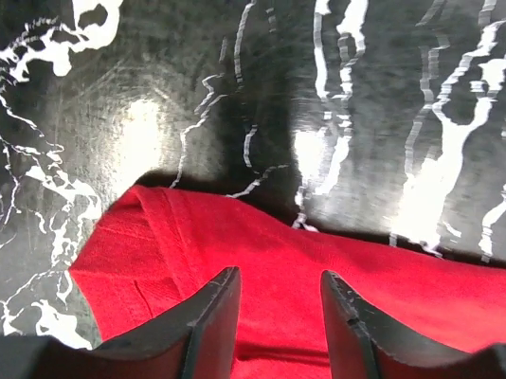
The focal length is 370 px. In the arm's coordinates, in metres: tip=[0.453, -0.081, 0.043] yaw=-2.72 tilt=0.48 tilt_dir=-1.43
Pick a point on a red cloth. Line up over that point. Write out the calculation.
Red cloth: at (162, 241)
Where the gripper would land: (275, 262)
Error right in the picture ≈ -0.047 m
Error up in the picture ≈ 0.011 m
Picture right, in the arm's axes = (cos(yaw), sin(yaw)) = (cos(-2.72), sin(-2.72)) = (-0.912, -0.409)
Picture up, in the arm's axes = (-sin(yaw), cos(yaw)) = (0.409, -0.912)
Move = error right × picture right + error up × picture up = -0.047 × (-0.912, -0.409) + 0.011 × (0.409, -0.912) = (0.047, 0.009) m
Goal = tip + move = (0.453, -0.081) + (0.047, 0.009) = (0.500, -0.072) m
Distance to move = √(0.047² + 0.009²) = 0.048 m
Lined up before the move (within 0.02 m)? 0.048 ≥ 0.02, so no
